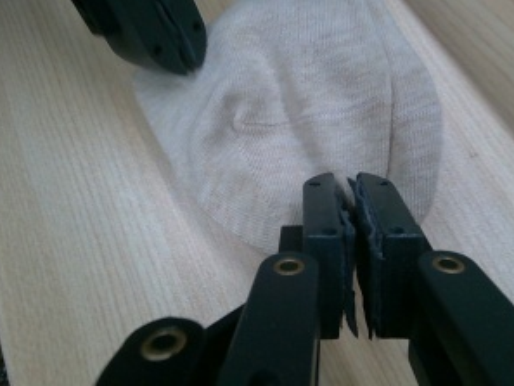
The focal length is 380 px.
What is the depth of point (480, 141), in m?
0.129
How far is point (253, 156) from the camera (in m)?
0.100
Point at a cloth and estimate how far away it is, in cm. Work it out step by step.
Position in the image: (305, 102)
Edges: (176, 174), (423, 66)
Apparent size = sqrt((423 - 176)^2 + (174 - 66)^2) = 270 px
True size: about 7.3 cm
Depth = focal length * true size / apparent size = 380 * 7.3 / 270 = 10.3 cm
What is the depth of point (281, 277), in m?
0.060
